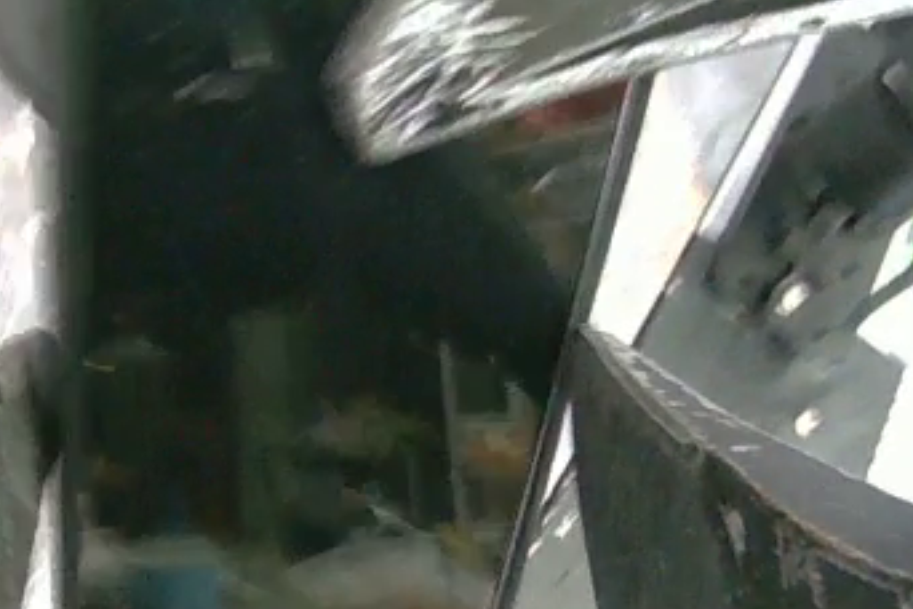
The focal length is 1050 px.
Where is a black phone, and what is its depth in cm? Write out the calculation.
Position in the image: (316, 335)
Endpoints: (60, 224), (588, 224)
Span in pixels = 588 − 60 = 528 px
Real span ≈ 6.8 cm
Depth = focal length × real span / span in pixels = 1050 × 6.8 / 528 = 13.5 cm
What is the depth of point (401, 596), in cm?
15.4
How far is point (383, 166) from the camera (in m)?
0.129
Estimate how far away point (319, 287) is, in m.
0.134
